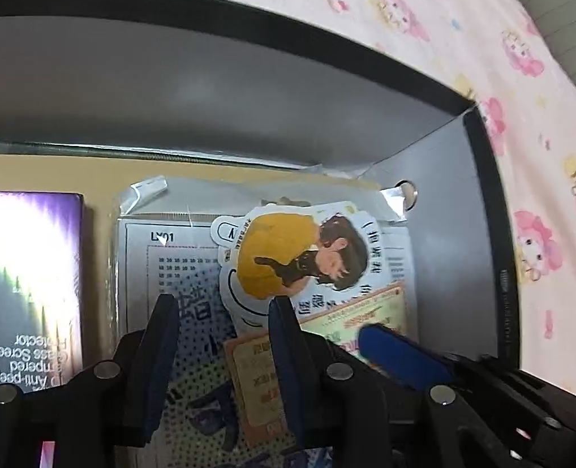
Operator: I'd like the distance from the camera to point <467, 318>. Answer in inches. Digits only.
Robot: 6.9
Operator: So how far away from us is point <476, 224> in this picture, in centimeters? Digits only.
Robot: 17.4
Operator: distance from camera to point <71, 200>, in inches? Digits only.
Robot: 4.6
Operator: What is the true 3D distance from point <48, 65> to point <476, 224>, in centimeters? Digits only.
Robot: 21.7
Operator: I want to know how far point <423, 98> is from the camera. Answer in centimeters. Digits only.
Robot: 16.2
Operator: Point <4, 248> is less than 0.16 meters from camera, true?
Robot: yep
